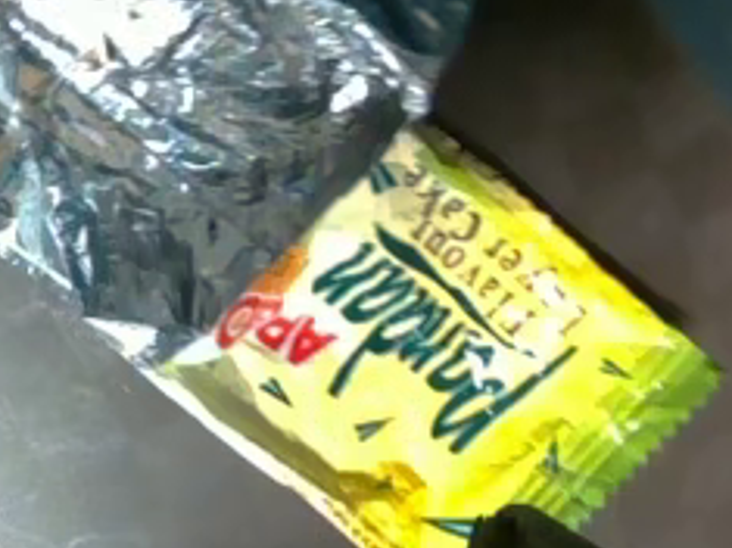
The estimated depth of the yellow-green snack wrapper at (459, 378) from the camera is 0.16 m.
The camera's distance to the spot at pixel (260, 384) comes out to 0.15 m.
From the yellow-green snack wrapper at (459, 378) to the spot at pixel (57, 297) it is 0.06 m.
